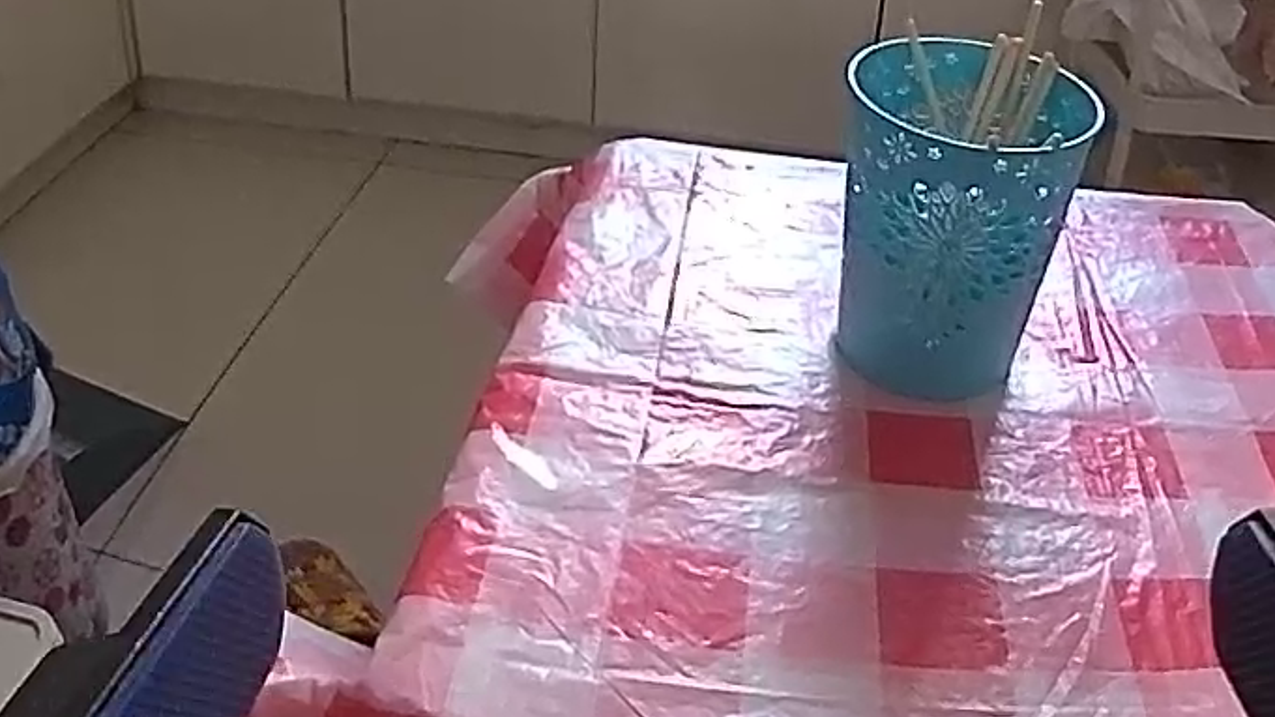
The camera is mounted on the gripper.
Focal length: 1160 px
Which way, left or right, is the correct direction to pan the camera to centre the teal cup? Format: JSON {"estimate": "right"}
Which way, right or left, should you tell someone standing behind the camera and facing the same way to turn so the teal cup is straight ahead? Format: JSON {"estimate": "right"}
